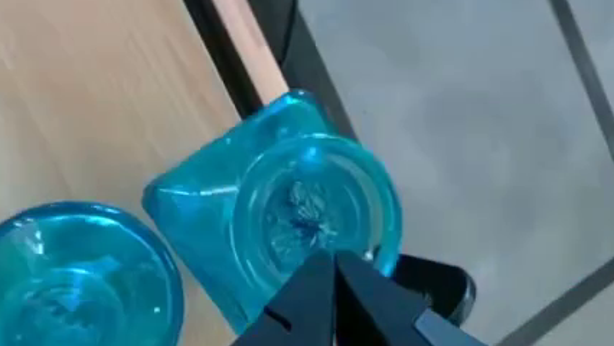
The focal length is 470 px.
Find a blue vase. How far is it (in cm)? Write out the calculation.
Pixel: (283, 192)
Edges: (196, 276), (374, 159)
Span in pixels = √((374 - 196)² + (276 - 159)²) = 213 px
True span ≈ 6.2 cm
Depth = focal length · true span / span in pixels = 470 · 6.2 / 213 = 13.7 cm
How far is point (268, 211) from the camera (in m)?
0.126
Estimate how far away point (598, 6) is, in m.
1.513
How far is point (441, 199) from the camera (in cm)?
130.4
